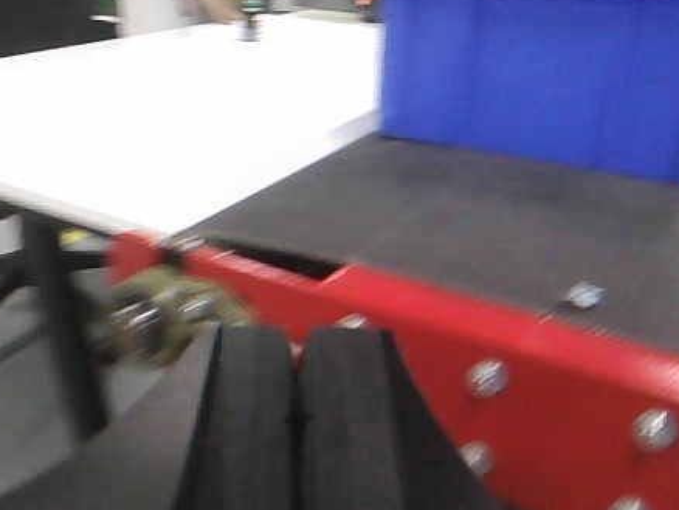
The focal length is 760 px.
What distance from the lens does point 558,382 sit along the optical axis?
41.7cm

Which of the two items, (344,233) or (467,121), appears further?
(467,121)

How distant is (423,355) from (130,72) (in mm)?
792

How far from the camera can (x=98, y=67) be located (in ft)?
3.604

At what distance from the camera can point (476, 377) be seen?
439 mm

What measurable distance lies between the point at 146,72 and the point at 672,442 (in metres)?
0.898

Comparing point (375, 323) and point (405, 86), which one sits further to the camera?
point (405, 86)

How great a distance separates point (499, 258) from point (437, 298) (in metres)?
0.080

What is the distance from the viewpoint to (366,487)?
8.6 centimetres

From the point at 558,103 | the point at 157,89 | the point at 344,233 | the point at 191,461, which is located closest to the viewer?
the point at 191,461

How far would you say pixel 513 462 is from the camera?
44.6cm

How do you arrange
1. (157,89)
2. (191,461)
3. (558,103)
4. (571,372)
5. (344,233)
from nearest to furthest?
(191,461), (571,372), (344,233), (558,103), (157,89)

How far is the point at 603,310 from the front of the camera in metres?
0.478

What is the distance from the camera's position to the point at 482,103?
0.728 m

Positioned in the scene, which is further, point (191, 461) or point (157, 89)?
point (157, 89)

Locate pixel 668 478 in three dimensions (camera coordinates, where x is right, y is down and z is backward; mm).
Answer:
(163, 111, -405)

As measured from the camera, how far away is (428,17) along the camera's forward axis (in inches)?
28.14

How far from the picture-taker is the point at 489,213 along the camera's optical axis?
0.608 metres

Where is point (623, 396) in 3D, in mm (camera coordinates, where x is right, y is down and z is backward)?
(142, 70, -404)

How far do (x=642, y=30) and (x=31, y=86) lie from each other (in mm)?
740

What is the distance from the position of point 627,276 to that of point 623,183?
7.27 inches

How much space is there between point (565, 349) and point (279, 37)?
1.130 metres

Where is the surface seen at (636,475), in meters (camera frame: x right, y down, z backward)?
(0.150, 0.112, -0.412)
